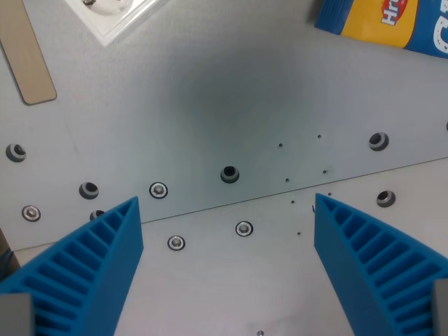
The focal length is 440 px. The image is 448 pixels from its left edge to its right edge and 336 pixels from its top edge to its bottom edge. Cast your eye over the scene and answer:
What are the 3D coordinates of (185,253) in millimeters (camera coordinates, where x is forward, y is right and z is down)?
(456, -40, 90)

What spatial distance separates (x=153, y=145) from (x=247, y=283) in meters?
0.182

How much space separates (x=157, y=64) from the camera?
0.382 m

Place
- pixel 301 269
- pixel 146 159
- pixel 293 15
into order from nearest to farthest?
1. pixel 293 15
2. pixel 146 159
3. pixel 301 269

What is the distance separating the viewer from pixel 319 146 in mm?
415

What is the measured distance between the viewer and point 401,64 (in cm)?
38.8

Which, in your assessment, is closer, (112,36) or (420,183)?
(112,36)

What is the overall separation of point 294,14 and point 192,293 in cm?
29.7

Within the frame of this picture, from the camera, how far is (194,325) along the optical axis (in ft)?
1.611

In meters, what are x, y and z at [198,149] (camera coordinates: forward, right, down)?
(0.413, -0.023, -0.017)

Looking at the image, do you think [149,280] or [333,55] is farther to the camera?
[149,280]

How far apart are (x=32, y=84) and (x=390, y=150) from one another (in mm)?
328

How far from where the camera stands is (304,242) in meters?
0.454

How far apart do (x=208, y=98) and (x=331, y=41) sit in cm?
11.5

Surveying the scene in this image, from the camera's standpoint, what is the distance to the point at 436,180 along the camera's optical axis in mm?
432

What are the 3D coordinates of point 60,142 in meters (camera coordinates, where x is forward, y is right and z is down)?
(0.407, -0.150, -0.024)

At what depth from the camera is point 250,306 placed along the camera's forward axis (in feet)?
1.584

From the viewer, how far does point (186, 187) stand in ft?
1.403

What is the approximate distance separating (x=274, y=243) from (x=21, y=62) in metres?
0.289

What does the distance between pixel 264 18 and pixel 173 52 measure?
8.2 cm

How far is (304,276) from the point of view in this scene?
469 mm

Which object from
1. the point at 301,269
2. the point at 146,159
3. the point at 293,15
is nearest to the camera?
the point at 293,15

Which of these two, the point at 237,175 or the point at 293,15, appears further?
the point at 237,175
